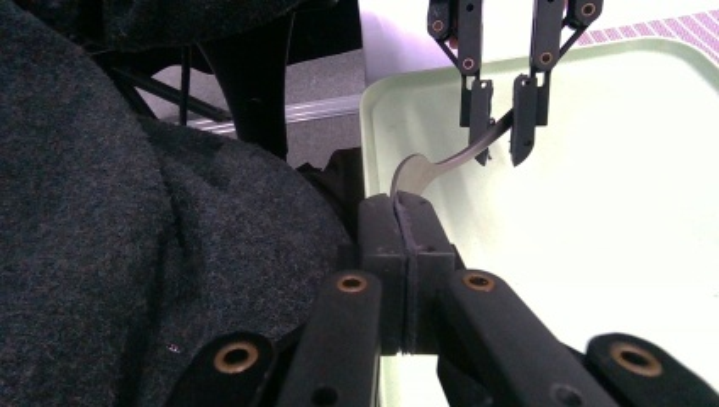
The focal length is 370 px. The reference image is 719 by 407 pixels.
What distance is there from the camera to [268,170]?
297mm

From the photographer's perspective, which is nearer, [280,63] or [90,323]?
[90,323]

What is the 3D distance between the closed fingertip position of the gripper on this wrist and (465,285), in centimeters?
4.2

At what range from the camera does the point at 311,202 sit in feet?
0.95

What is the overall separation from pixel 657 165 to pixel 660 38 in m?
0.13

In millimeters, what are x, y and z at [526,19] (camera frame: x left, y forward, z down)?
(-167, 363, -184)

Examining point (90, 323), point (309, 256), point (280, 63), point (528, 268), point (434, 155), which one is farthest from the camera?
point (280, 63)

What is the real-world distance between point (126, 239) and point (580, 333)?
0.724 feet

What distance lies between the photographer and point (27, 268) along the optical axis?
12.9 centimetres

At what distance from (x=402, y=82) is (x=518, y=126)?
163 millimetres

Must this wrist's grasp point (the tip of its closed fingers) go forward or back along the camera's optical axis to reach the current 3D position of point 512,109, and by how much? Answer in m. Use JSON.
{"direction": "forward", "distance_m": 0.068}

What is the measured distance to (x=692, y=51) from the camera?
28.3cm

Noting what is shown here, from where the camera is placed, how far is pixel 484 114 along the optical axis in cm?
18.6

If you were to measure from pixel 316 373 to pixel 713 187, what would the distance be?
28.1 centimetres

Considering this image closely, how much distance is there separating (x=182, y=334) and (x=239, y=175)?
0.13 m

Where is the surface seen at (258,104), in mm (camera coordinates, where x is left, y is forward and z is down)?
(121, 449, -122)

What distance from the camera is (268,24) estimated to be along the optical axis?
37.1 centimetres

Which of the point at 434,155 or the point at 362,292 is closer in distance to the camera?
the point at 362,292

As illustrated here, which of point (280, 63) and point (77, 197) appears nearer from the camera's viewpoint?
point (77, 197)

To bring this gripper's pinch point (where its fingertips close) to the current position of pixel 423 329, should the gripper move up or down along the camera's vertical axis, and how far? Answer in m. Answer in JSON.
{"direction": "down", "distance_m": 0.020}

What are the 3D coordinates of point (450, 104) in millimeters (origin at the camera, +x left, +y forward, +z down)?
(-76, 303, -82)

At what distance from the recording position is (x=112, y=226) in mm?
155

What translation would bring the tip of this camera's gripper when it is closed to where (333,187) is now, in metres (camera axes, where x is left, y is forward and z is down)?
(0.032, 0.237, -0.024)

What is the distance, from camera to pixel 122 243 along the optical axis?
0.15m

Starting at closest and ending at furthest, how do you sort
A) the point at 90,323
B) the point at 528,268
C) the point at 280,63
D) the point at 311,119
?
the point at 90,323
the point at 528,268
the point at 280,63
the point at 311,119

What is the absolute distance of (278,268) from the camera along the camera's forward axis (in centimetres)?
21.3

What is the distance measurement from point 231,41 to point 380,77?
0.16 meters
